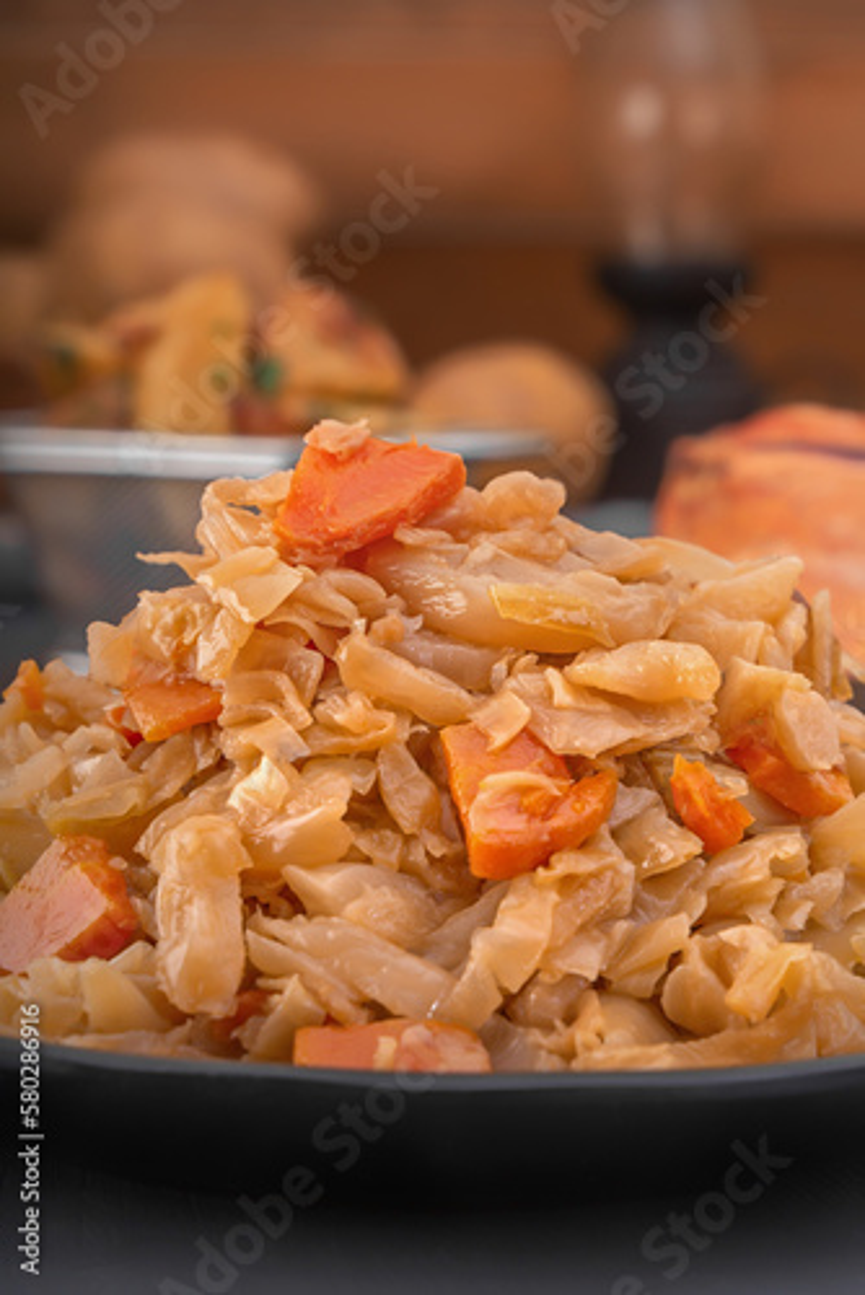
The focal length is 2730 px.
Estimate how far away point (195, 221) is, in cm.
94.4
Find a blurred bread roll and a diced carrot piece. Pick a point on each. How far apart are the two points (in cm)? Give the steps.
Blurred bread roll: pixel (177, 221), depth ≈ 94.2 cm
Diced carrot piece: pixel (392, 1047), depth ≈ 39.7 cm
Difference across the image ≈ 22.1 cm
Depth difference = 94.2 - 39.7 = 54.5 cm
Distance = √(difference across the image² + depth difference²) = √(22.1² + 54.5²) = 58.8 cm
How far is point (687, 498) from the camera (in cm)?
62.5
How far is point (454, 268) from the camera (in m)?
1.04
